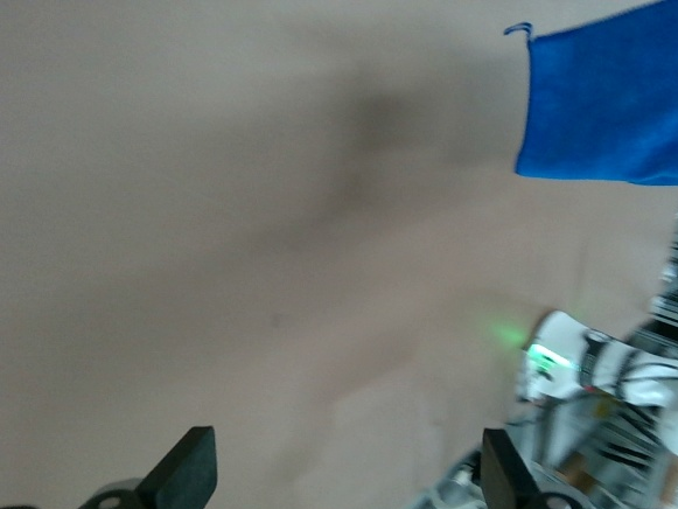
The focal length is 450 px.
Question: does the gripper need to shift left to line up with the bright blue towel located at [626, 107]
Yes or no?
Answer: no

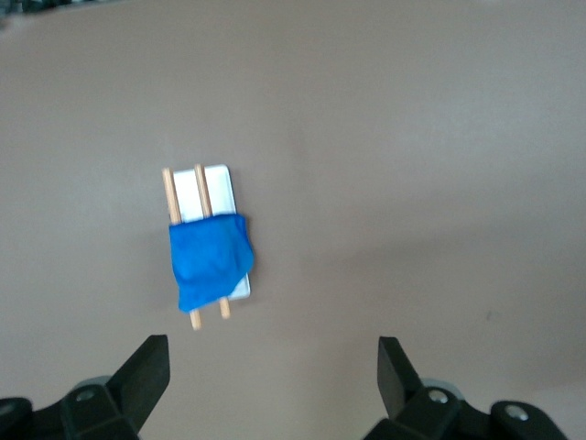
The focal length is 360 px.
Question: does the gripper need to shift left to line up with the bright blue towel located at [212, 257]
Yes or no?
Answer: yes

